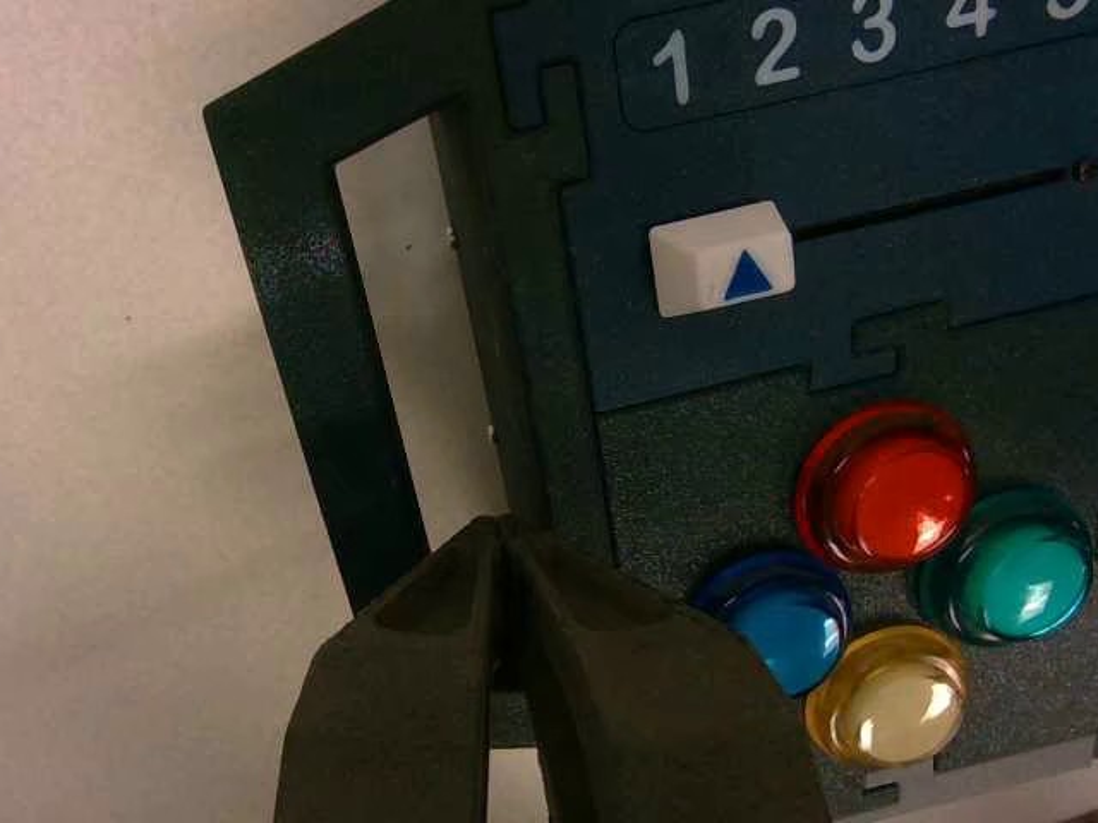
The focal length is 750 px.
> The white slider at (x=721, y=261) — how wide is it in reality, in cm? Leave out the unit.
1.4
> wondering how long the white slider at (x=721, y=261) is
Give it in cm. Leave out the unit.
2.0
